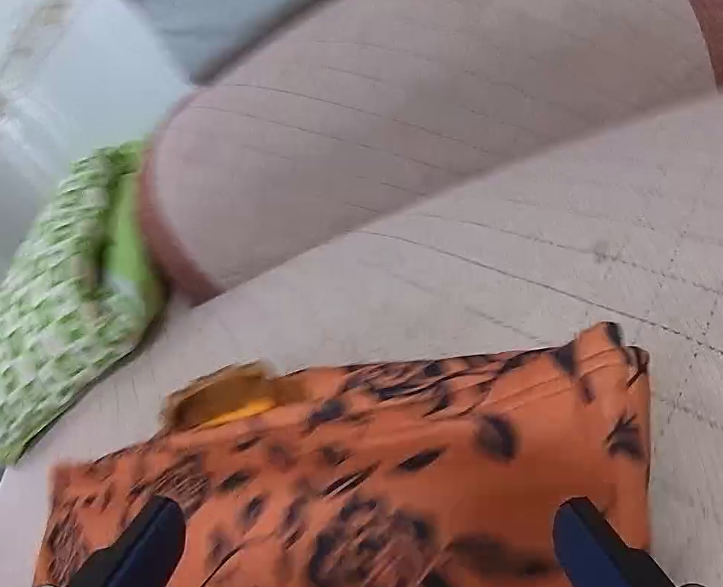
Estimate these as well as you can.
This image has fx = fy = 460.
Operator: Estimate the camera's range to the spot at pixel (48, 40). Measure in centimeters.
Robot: Roughly 66.1 cm.
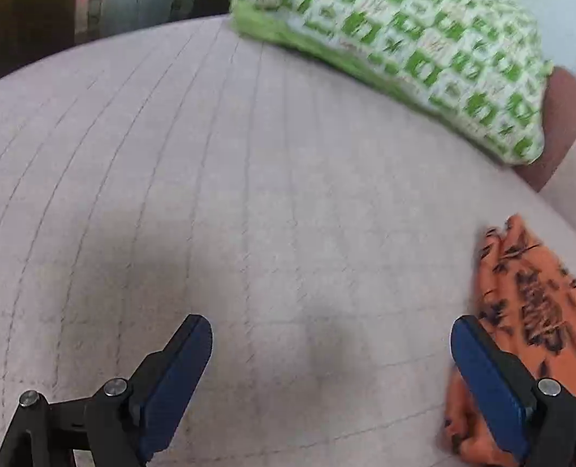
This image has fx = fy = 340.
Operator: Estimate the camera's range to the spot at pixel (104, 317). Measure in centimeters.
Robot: Roughly 16.6 cm.
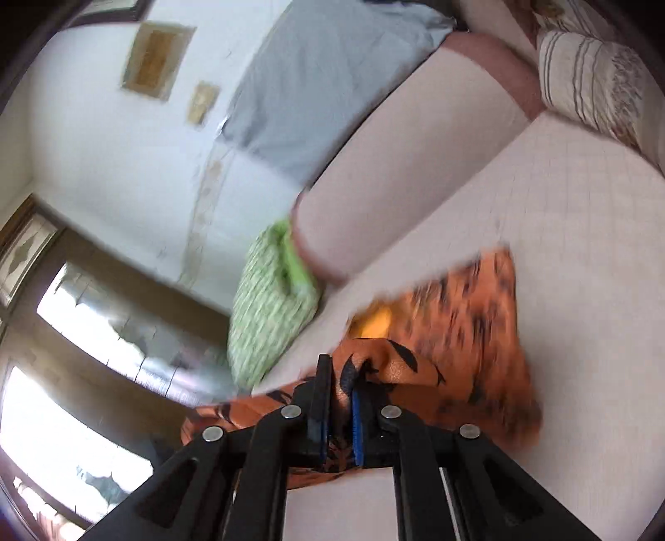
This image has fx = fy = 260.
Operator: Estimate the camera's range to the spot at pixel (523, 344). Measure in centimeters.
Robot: Roughly 20.2 cm.
